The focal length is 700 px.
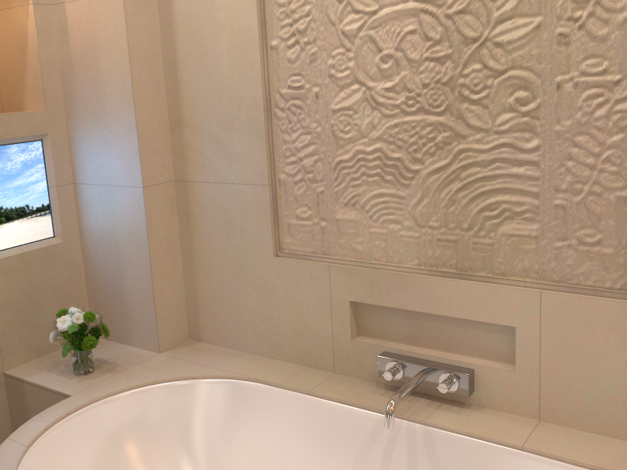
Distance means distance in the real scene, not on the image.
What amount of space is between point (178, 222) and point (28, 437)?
0.89 metres

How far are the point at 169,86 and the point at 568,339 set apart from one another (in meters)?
1.49

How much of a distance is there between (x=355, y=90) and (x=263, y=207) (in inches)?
19.7

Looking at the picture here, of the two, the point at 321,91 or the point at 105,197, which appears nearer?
the point at 321,91

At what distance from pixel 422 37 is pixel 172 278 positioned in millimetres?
1228

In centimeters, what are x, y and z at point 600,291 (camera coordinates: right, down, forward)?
(70, 14, 175)

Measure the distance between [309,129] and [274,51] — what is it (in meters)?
0.27

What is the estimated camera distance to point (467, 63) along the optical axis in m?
1.82

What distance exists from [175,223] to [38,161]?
0.53 m

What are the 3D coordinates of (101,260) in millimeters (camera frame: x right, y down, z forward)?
(-782, 95, 2549)

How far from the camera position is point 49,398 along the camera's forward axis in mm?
2248

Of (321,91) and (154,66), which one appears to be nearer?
(321,91)

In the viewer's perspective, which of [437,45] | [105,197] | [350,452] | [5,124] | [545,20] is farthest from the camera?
[105,197]

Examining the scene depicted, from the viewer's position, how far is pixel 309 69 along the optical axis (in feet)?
6.84

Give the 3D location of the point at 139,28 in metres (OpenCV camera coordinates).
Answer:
(-0.58, -0.68, 2.27)

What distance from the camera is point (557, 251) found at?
5.90 ft

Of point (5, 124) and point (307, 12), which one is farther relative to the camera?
point (5, 124)

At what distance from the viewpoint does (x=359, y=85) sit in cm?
201

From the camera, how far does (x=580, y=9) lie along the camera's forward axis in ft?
5.41

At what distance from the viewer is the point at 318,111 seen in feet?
6.89

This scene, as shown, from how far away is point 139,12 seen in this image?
2.26 m

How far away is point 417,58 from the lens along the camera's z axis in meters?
1.89

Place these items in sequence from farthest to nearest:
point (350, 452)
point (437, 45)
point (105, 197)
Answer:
point (105, 197) → point (350, 452) → point (437, 45)
